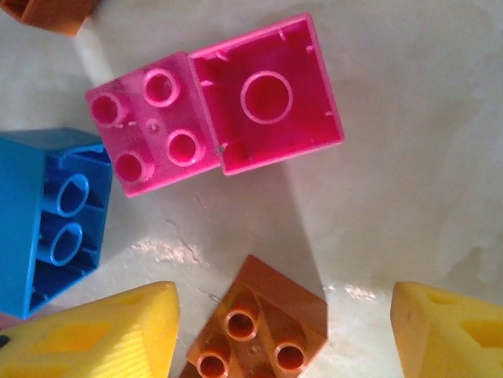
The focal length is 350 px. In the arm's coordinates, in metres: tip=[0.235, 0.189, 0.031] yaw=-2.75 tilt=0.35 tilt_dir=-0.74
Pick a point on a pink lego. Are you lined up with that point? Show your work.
Pink lego: at (146, 113)
Going straight down, the gripper lands at: (295, 263)
Error right in the picture ≈ -0.037 m
Error up in the picture ≈ 0.049 m
Picture right, in the arm's axes = (cos(yaw), sin(yaw)) = (cos(-2.75), sin(-2.75)) = (-0.924, -0.382)
Picture up, in the arm's axes = (-sin(yaw), cos(yaw)) = (0.382, -0.924)
Move = error right * picture right + error up * picture up = -0.037 * (-0.924, -0.382) + 0.049 * (0.382, -0.924) = (0.053, -0.031) m
Target = tip + move = (0.235, 0.189) + (0.053, -0.031) = (0.288, 0.158) m
Length of the move = sqrt(0.053^2 + (-0.031)^2) = 0.061 m
Lined up (within 0.02 m)? 0.061 >= 0.02, so no
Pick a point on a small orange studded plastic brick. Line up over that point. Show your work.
Small orange studded plastic brick: at (266, 330)
Going straight down, the gripper lands at: (295, 263)
Error right in the picture ≈ -0.006 m
Error up in the picture ≈ -0.013 m
Picture right, in the arm's axes = (cos(yaw), sin(yaw)) = (cos(-2.75), sin(-2.75)) = (-0.924, -0.382)
Picture up, in the arm's axes = (-sin(yaw), cos(yaw)) = (0.382, -0.924)
Move = error right * picture right + error up * picture up = -0.006 * (-0.924, -0.382) + (-0.013) * (0.382, -0.924) = (0.001, 0.014) m
Target = tip + move = (0.235, 0.189) + (0.001, 0.014) = (0.236, 0.203) m
Length of the move = sqrt(0.001^2 + 0.014^2) = 0.014 m
Lined up before the move (within 0.02 m)? 0.014 < 0.02, so yes
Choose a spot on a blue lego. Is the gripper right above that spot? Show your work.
Blue lego: at (53, 171)
Going straight down, the gripper lands at: (295, 263)
Error right in the picture ≈ -0.065 m
Error up in the picture ≈ 0.033 m
Picture right, in the arm's axes = (cos(yaw), sin(yaw)) = (cos(-2.75), sin(-2.75)) = (-0.924, -0.382)
Picture up, in the arm's axes = (-sin(yaw), cos(yaw)) = (0.382, -0.924)
Move = error right * picture right + error up * picture up = -0.065 * (-0.924, -0.382) + 0.033 * (0.382, -0.924) = (0.073, -0.006) m
Target = tip + move = (0.235, 0.189) + (0.073, -0.006) = (0.308, 0.183) m
Length of the move = sqrt(0.073^2 + (-0.006)^2) = 0.073 m
Lined up (within 0.02 m)? 0.073 >= 0.02, so no
